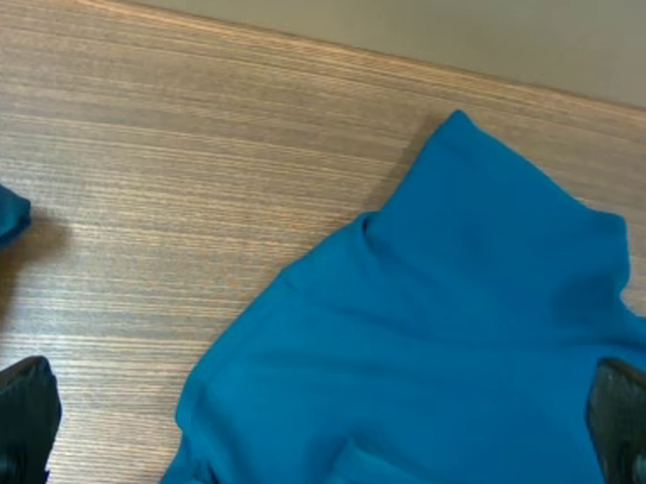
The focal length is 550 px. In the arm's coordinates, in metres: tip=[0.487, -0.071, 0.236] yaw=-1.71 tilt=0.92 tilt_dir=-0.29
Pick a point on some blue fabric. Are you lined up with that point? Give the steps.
Blue fabric: pixel (396, 376)
Where the gripper would land, going straight down: (240, 430)
Offset right in the image ≈ 0.094 m
Offset up in the image ≈ 0.033 m
Image right, in the arm's axes = (cos(yaw), sin(yaw)) = (cos(-1.71), sin(-1.71)) = (-0.139, -0.990)
Image up, in the arm's axes = (-sin(yaw), cos(yaw)) = (0.990, -0.139)
Move = offset right × image right + offset up × image up = 0.094 × (-0.139, -0.990) + 0.033 × (0.990, -0.139) = (0.020, -0.098) m
New position = tip + move = (0.487, -0.071) + (0.020, -0.098) = (0.507, -0.169) m
Length of the move = √(0.020² + (-0.098)²) = 0.100 m
Lined up (within 0.02 m)? 0.100 ≥ 0.02, so no
